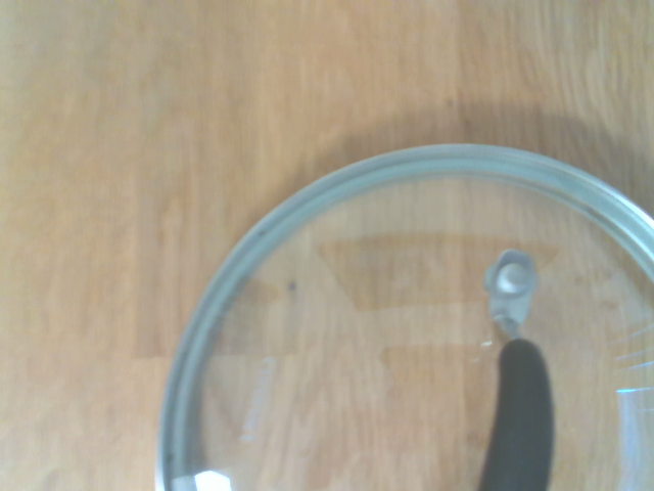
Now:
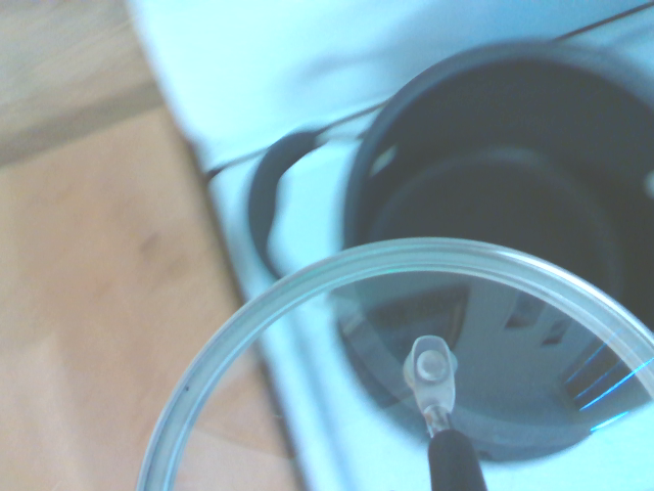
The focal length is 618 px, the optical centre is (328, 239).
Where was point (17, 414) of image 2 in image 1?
out of view
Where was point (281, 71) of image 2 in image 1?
out of view
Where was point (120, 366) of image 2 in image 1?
out of view
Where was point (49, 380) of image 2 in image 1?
out of view
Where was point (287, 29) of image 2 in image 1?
out of view
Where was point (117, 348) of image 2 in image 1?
out of view
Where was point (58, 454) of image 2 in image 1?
out of view
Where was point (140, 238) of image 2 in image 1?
out of view
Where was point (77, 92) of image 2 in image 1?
out of view
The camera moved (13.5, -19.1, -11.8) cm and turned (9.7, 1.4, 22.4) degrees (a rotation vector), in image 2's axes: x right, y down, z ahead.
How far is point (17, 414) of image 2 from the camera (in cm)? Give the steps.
In image 1: out of view, so can't triangulate
Depth by eye ≈ 33.5 cm
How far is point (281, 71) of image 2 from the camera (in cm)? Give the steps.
In image 1: out of view, so can't triangulate
Depth by eye ≈ 32.5 cm
